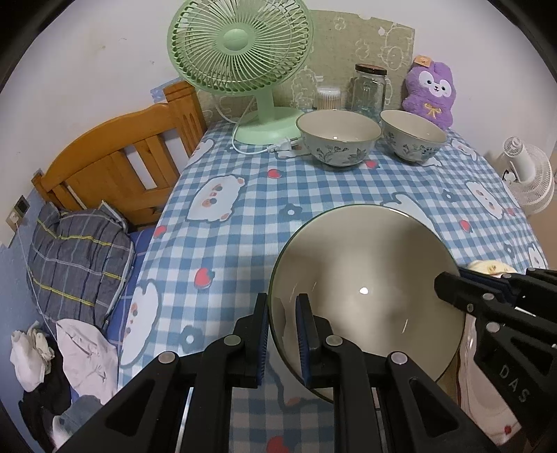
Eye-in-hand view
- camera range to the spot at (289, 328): 11.0 cm.
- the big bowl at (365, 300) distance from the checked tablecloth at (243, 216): 18.0 cm.
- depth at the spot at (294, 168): 31.9 cm.
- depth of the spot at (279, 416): 13.8 cm.
